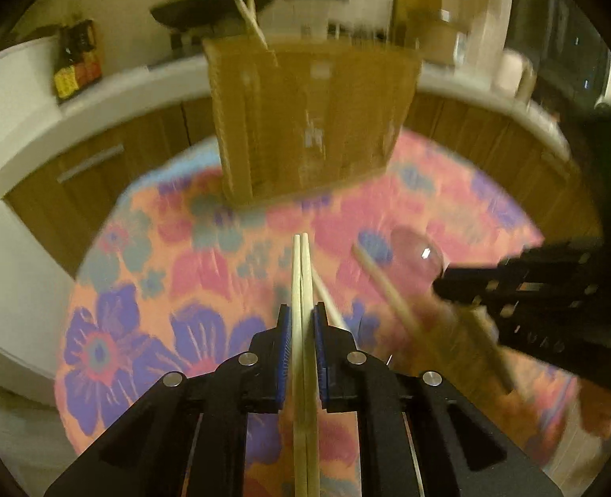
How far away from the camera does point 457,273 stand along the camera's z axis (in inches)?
5.51

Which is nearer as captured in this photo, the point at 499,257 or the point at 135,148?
the point at 499,257

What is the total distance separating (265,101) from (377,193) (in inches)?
6.03

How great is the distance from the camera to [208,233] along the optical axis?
0.20 m

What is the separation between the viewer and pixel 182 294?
0.16 m

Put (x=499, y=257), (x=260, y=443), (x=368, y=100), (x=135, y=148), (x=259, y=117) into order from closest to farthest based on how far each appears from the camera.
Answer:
(x=260, y=443) → (x=259, y=117) → (x=368, y=100) → (x=499, y=257) → (x=135, y=148)

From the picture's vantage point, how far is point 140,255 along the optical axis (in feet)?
0.58

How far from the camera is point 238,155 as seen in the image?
171mm

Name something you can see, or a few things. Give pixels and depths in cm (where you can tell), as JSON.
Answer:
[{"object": "white counter", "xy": [36, 126]}, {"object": "spoon", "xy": [416, 252], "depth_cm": 20.4}, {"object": "wicker utensil basket", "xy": [312, 120], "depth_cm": 16.8}]

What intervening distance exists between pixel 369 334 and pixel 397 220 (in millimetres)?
119

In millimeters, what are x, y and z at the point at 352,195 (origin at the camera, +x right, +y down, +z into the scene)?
(47, -54, 241)

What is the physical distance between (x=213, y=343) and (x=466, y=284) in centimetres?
16.7

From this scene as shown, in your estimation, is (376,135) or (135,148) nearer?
(376,135)

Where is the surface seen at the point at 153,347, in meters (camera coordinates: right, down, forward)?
(-0.105, 0.068, 0.135)

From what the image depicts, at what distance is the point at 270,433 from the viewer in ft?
0.37

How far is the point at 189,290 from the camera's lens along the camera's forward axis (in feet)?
0.54

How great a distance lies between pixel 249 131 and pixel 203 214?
91mm

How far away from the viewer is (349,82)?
0.497 feet
